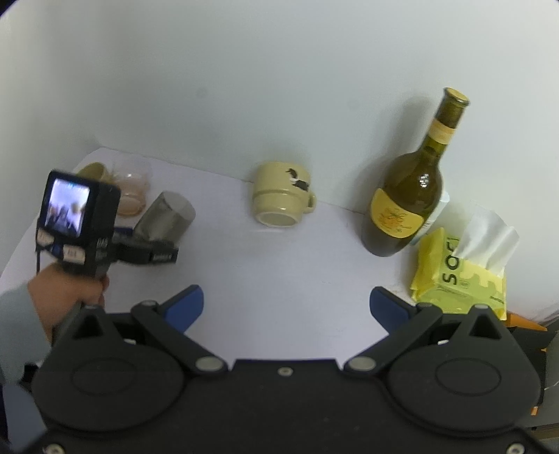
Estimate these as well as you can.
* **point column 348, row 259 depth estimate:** 400mm
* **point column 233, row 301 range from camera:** 348mm
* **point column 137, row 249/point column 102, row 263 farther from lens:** point column 137, row 249
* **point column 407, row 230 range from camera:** 323mm
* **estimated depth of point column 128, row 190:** 394mm
